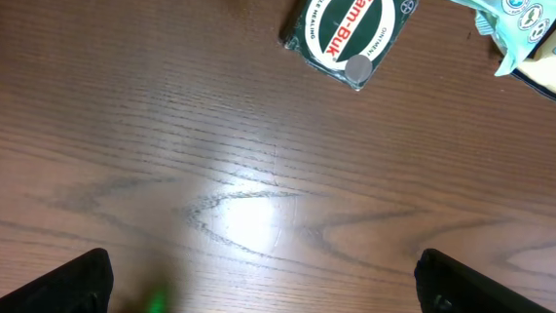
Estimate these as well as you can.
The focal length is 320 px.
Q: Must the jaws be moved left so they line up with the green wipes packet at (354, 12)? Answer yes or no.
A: no
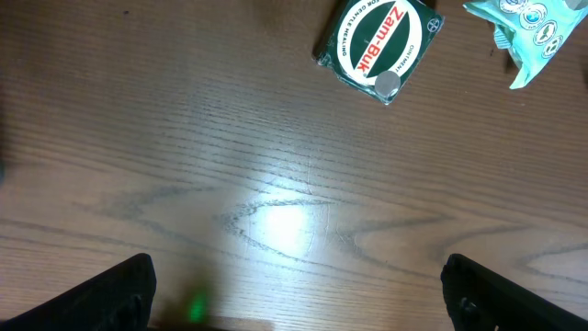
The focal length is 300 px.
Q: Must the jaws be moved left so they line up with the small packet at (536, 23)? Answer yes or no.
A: no
